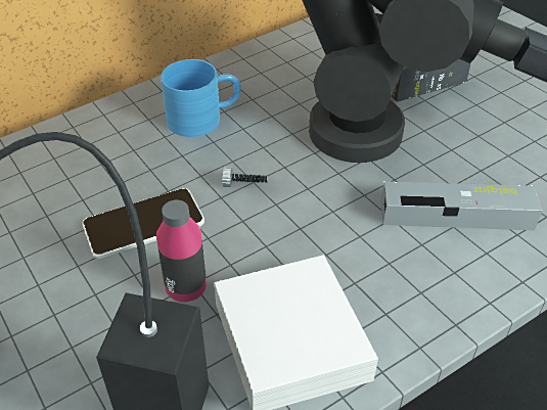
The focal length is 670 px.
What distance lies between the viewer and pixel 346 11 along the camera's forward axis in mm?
869

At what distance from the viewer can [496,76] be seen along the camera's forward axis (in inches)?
45.20

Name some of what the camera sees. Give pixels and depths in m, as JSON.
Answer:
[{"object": "box", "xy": [460, 206], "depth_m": 0.882}, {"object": "bolt", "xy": [241, 178], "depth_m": 0.947}, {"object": "bottle", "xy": [181, 253], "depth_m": 0.751}, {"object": "phone", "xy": [117, 226], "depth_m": 0.892}]

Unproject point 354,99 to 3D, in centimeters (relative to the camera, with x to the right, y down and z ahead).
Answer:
(10.9, -14.4, 92.7)

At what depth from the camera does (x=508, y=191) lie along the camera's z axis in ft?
2.955

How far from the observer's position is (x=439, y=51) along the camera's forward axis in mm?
837

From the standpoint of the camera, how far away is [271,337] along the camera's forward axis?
0.728 meters

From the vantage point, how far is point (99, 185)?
960mm

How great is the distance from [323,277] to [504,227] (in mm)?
271

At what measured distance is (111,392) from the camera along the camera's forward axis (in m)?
0.633

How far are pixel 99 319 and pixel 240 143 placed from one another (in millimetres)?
365

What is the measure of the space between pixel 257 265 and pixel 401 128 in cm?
31.3

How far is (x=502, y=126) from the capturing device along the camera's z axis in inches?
41.55

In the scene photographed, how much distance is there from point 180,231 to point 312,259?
0.544 feet

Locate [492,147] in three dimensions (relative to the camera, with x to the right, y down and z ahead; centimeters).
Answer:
(31.9, -8.4, 102.0)
